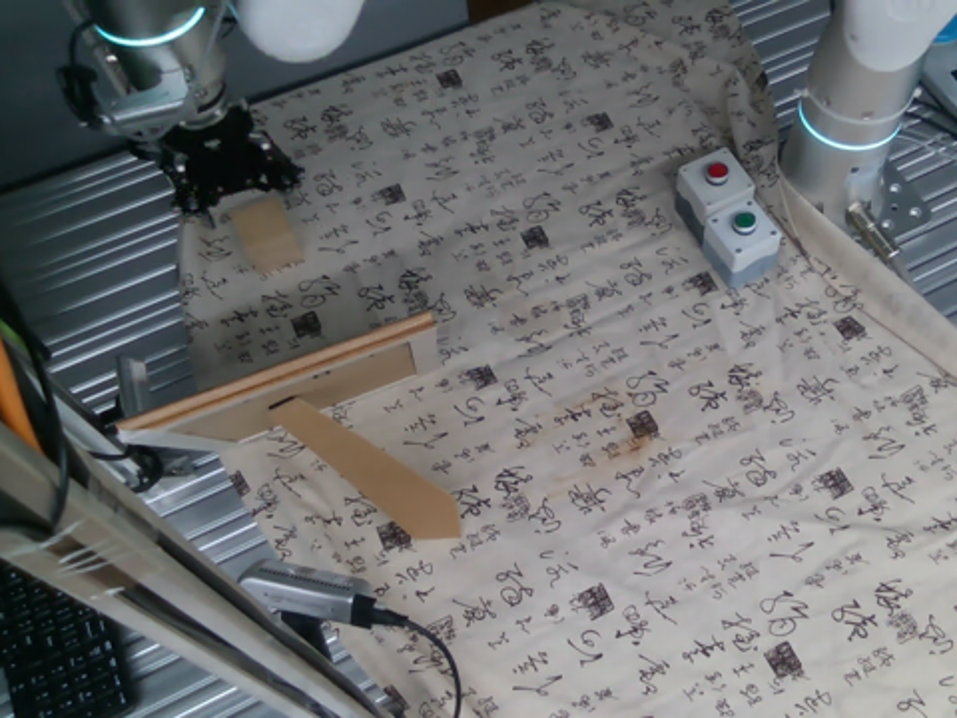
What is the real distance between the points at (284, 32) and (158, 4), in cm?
13.7
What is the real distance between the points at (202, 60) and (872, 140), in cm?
72.2
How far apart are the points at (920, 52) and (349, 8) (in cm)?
57.5
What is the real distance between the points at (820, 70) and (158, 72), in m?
0.678
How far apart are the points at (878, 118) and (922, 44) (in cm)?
10.8
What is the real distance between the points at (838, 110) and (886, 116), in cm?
5.5
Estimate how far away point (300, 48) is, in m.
0.781
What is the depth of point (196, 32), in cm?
85.8
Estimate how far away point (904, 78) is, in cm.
99.3
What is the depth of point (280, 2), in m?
0.739
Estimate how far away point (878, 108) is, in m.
1.025
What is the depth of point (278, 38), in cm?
76.3
